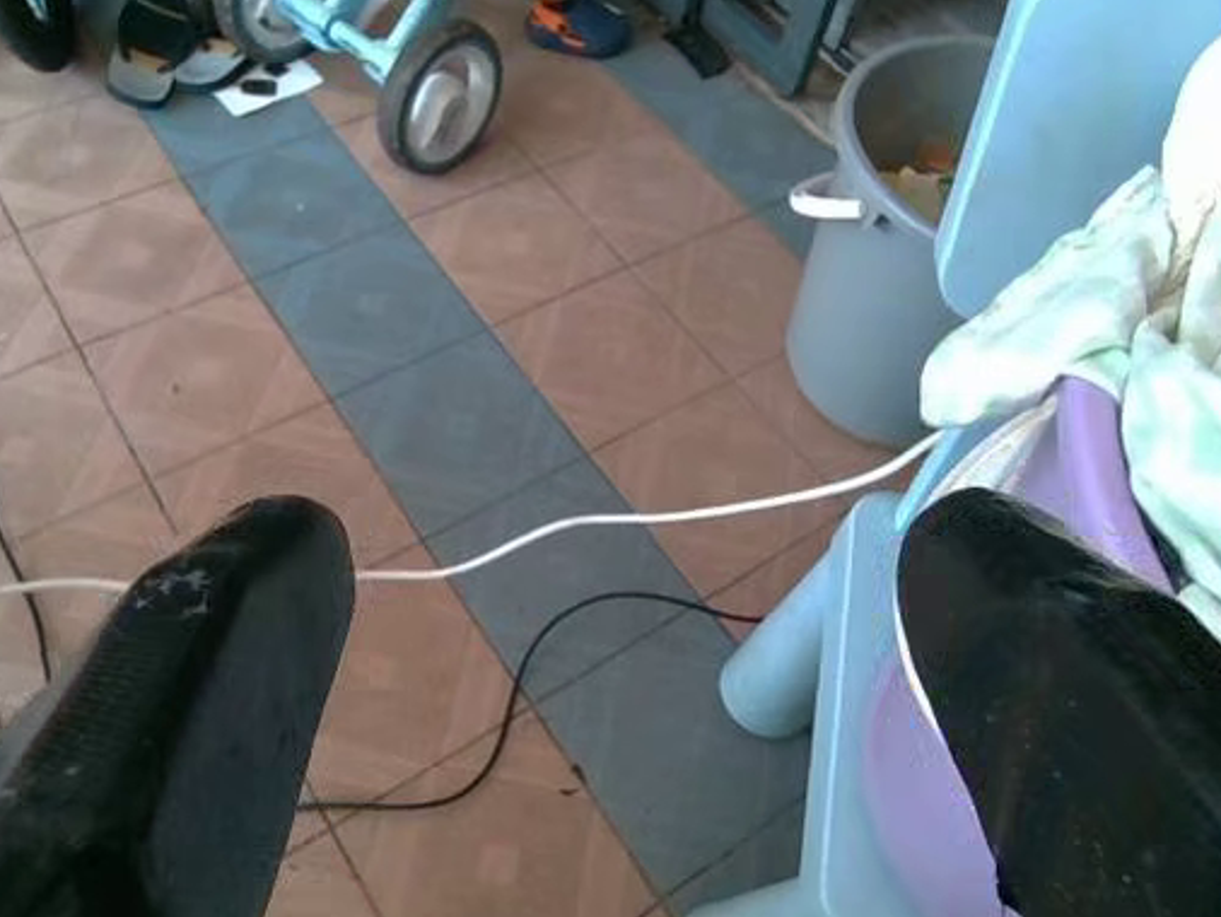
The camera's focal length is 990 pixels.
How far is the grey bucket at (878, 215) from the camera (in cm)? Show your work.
Physical size ~ 37.4 cm
Endpoints: (851, 430), (901, 44)
Size in the image = sqrt((901 - 851)**2 + (430 - 44)**2) = 389 px
Distance = focal length * physical size / size in the image = 990 * 37.4 / 389 = 95.2 cm
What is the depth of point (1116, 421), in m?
0.290
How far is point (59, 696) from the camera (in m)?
0.063
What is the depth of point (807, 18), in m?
1.222
